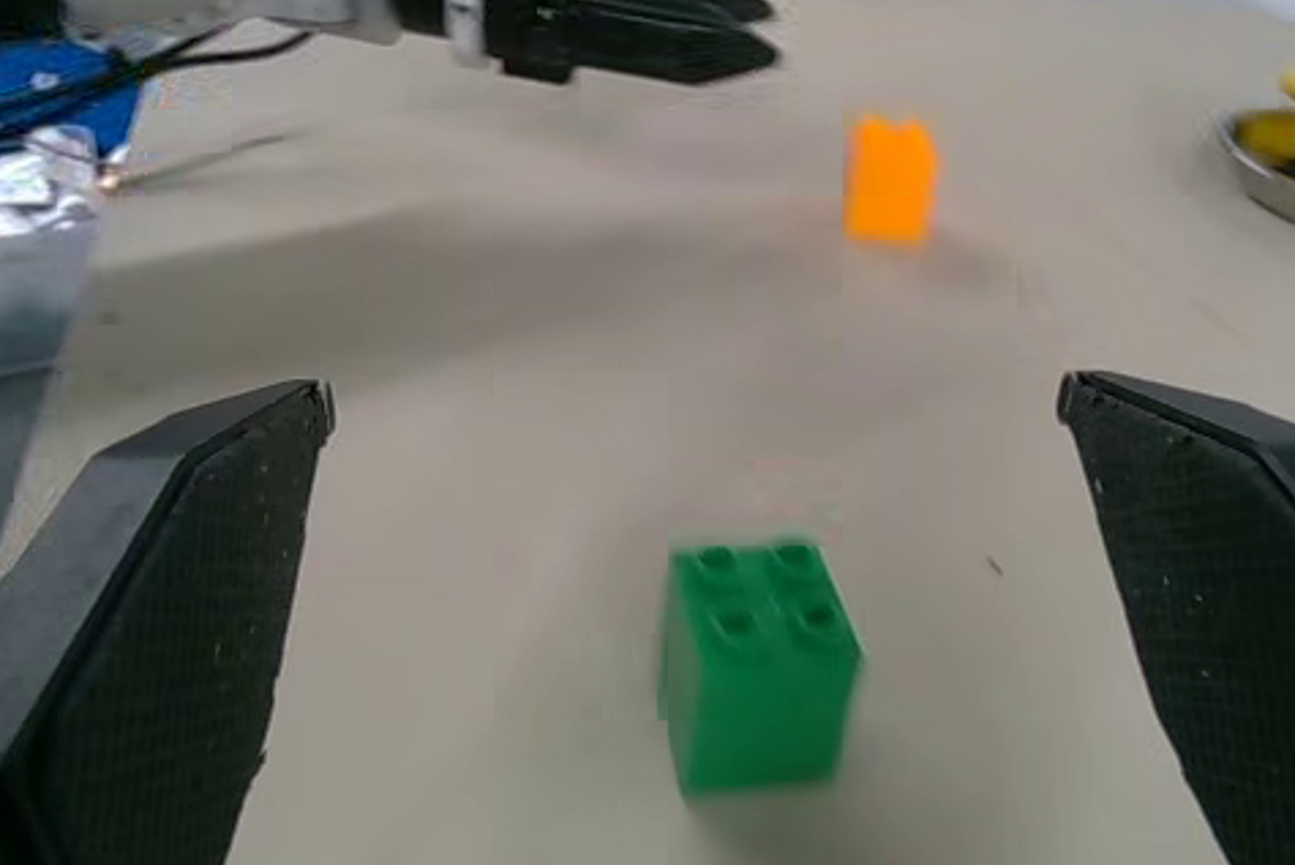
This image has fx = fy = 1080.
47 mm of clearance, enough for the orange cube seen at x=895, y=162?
yep

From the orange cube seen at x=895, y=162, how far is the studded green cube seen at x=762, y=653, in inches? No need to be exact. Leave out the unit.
10

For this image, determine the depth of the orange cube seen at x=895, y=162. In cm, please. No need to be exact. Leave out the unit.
42

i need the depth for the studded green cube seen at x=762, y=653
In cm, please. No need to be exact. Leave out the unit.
20

